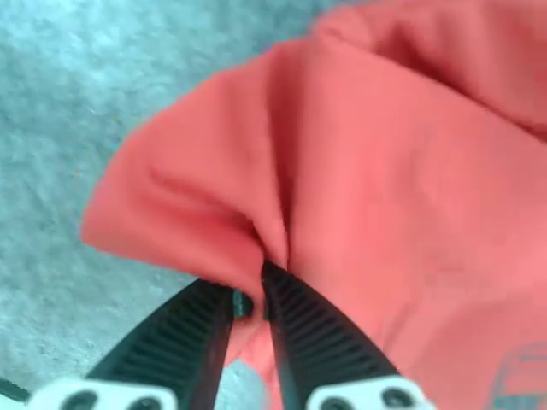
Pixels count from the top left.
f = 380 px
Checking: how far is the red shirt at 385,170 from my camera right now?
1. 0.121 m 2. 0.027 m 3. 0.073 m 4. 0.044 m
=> 1. 0.121 m
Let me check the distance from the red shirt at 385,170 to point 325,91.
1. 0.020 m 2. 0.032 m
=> 2. 0.032 m
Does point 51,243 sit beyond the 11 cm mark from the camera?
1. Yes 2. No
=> 1. Yes
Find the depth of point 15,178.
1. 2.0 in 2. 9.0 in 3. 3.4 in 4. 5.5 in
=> 4. 5.5 in
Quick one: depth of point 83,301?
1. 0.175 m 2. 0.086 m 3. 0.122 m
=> 1. 0.175 m
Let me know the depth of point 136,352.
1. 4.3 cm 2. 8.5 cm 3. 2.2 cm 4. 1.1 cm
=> 2. 8.5 cm
